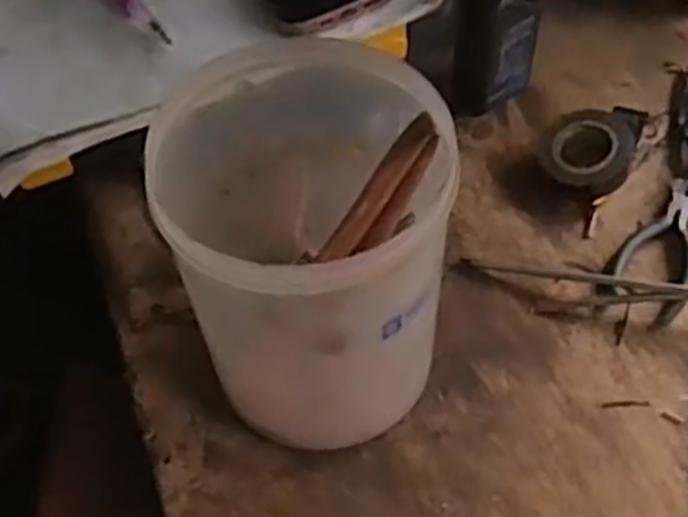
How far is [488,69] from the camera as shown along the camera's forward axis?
1.963 ft

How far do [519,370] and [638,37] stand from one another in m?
0.331

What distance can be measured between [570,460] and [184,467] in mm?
213

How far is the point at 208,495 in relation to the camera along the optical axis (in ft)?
1.522

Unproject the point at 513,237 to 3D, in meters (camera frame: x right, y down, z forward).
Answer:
(0.110, -0.013, 0.567)

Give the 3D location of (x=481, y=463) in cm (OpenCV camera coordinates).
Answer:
(7.6, 11.3, 47.2)

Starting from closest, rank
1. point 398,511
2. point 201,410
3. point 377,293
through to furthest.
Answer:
1. point 377,293
2. point 398,511
3. point 201,410

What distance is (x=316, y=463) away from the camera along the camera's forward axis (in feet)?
1.557

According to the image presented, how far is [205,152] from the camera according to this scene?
44.0 centimetres

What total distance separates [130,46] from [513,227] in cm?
26.8

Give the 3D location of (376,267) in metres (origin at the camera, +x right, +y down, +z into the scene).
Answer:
(0.013, 0.004, 0.352)

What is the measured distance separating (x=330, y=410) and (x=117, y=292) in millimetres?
176

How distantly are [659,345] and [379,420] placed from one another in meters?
0.180

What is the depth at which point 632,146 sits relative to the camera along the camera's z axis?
1.876ft

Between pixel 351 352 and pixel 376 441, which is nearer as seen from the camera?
pixel 351 352

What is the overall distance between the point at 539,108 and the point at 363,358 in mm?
321

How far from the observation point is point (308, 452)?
18.82 inches

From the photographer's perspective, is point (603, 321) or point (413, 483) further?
point (603, 321)

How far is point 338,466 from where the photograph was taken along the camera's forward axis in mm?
473

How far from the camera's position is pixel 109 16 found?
0.562 m

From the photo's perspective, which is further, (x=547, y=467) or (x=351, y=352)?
(x=547, y=467)

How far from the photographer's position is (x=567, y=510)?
0.453 m

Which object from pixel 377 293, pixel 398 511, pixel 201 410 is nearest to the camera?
pixel 377 293
